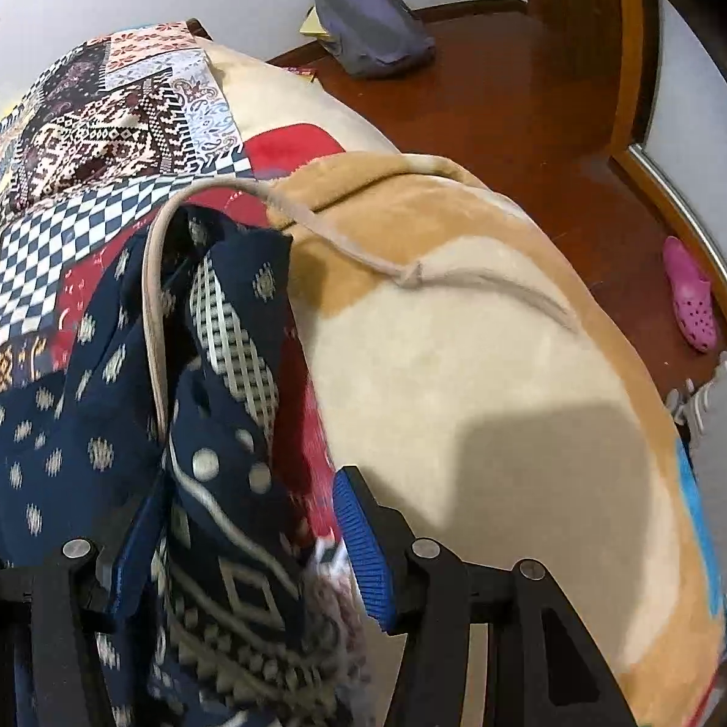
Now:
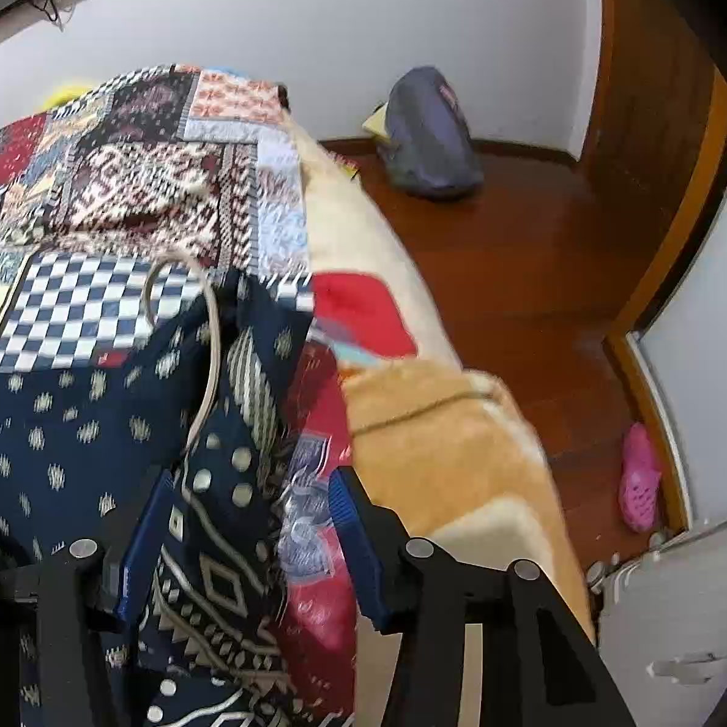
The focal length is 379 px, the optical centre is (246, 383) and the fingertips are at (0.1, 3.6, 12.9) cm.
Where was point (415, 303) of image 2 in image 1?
[352, 131]
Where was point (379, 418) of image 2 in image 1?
[303, 208]
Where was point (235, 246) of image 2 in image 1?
[174, 150]
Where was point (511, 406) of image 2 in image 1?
[476, 181]
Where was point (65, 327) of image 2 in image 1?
[38, 266]
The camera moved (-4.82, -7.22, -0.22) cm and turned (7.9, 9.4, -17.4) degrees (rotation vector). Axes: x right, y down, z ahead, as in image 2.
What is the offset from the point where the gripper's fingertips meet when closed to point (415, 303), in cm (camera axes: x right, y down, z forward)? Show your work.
Same point in image 1: (352, 131)
Lens distortion: too large to triangulate
Depth by eye ~ 31.0 cm
Right of the camera ~ 15.1 cm
Down from the camera ~ -7.2 cm
From the fingertips = (right, down, depth) - fingertips = (15.1, -7.2, 31.0) - (0.1, 3.6, 12.9) = (15.0, -10.8, 18.1) cm
Between the fingers? no
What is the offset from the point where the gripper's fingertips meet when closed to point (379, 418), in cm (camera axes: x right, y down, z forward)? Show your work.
Same point in image 1: (303, 208)
Lens distortion: too large to triangulate
Depth by eye ~ 18.8 cm
Right of the camera ~ 6.9 cm
Down from the camera ~ 1.8 cm
From the fingertips = (right, down, depth) - fingertips = (6.9, 1.8, 18.8) - (0.1, 3.6, 12.9) = (6.8, -1.8, 5.9) cm
Between the fingers? no
